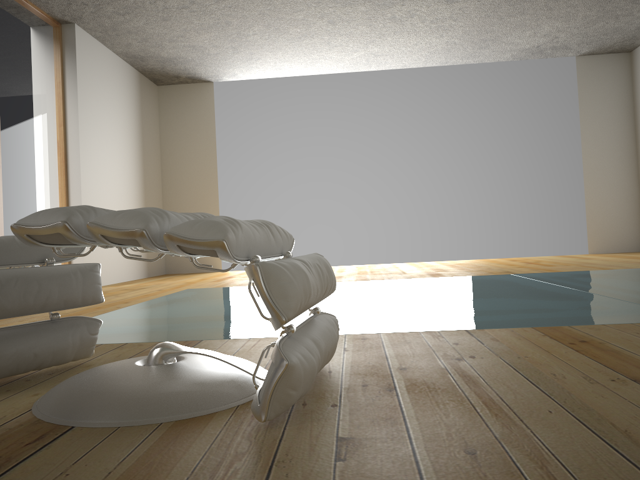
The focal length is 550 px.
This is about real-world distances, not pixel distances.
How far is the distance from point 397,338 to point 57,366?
41.4 inches

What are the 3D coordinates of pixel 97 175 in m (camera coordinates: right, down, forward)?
(-2.17, -0.46, 5.40)

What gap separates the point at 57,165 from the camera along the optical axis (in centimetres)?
495

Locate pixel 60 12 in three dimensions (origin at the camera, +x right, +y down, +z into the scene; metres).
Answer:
(-2.28, -1.85, 4.86)

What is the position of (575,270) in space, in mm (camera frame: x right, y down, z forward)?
(2006, 368, 4342)

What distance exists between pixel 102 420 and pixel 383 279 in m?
3.50

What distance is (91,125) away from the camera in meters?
5.33

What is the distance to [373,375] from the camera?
4.41 ft

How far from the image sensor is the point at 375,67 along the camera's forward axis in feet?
22.6

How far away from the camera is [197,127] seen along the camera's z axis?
7.16 metres

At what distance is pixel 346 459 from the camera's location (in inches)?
33.2

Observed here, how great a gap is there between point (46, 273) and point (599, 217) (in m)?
6.71

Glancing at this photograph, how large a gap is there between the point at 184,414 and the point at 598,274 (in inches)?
139

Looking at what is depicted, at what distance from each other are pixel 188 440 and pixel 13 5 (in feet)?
15.2

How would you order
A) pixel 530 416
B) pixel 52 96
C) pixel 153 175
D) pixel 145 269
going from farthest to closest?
pixel 153 175
pixel 145 269
pixel 52 96
pixel 530 416

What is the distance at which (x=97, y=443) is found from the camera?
3.18 ft

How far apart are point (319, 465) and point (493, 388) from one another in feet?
1.70

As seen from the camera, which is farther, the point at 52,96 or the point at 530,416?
the point at 52,96

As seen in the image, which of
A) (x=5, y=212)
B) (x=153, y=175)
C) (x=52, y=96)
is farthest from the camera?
(x=153, y=175)

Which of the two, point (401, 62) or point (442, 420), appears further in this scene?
point (401, 62)

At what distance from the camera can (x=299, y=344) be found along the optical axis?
112 centimetres

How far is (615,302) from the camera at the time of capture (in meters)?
2.40

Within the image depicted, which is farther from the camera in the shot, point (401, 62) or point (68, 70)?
point (401, 62)
